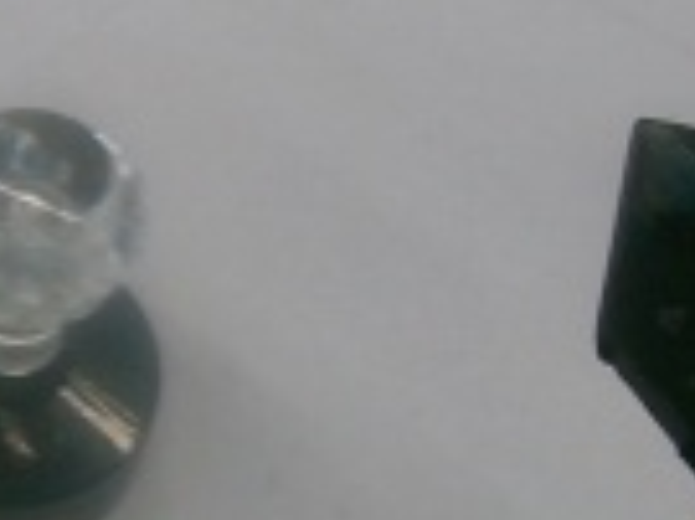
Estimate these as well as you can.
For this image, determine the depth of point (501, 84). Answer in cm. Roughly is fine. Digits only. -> 29
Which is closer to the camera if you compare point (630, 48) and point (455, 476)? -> point (455, 476)
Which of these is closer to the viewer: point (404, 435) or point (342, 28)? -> point (404, 435)
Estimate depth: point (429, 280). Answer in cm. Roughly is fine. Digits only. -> 25
